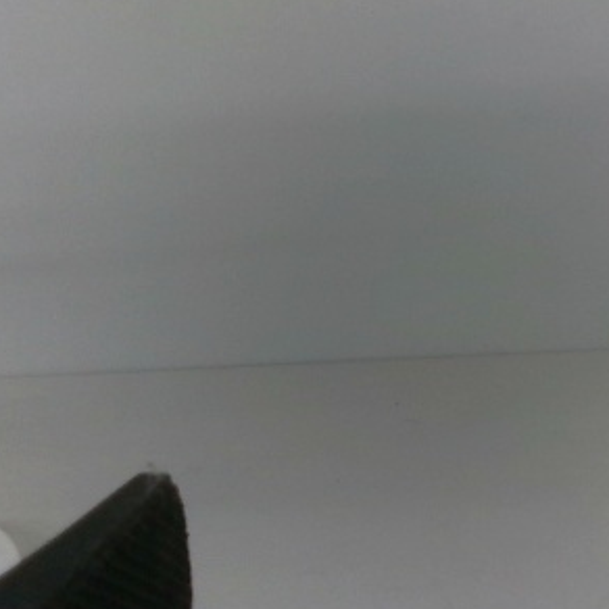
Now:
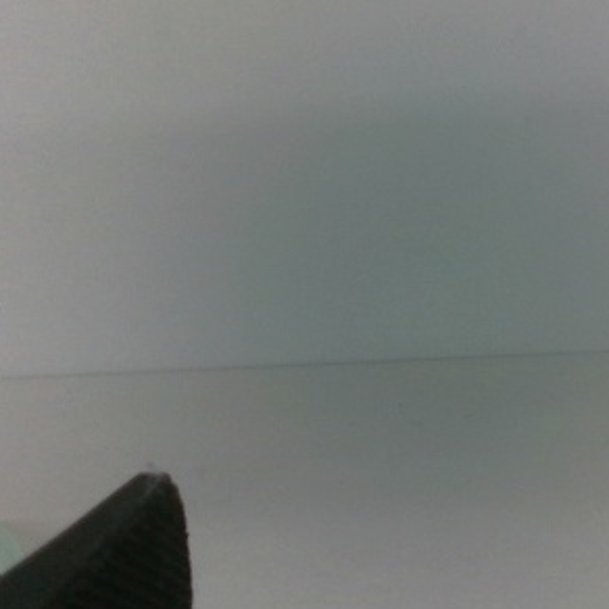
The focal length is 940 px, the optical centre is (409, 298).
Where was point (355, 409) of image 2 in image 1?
[351, 408]
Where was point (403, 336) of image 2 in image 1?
[399, 335]
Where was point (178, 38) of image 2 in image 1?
[173, 35]
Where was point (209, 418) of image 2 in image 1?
[205, 417]
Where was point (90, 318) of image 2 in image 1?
[85, 316]
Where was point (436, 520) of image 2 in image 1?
[434, 519]
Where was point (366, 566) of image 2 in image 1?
[362, 565]
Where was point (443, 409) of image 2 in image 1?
[439, 408]
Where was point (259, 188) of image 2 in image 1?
[255, 186]
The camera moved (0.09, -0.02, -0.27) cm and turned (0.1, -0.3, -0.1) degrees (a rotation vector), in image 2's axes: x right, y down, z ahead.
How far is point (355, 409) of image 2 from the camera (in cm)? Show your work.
Same point in image 1: (351, 408)
Lens distortion: small
Without the rotation = (351, 408) rotated by (-0.1, 0.3, 0.1) degrees = (356, 410)
Shift in x = 356 - 355 = 1 px, too small to triangulate
Estimated depth ≈ 60.7 cm
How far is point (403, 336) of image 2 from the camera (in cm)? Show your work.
Same point in image 1: (399, 335)
Lens distortion: small
Without the rotation = (399, 335) rotated by (-0.1, 0.3, 0.1) degrees = (404, 337)
Shift in x = 404 - 403 = 1 px, too small to triangulate
Estimated depth ≈ 66.0 cm
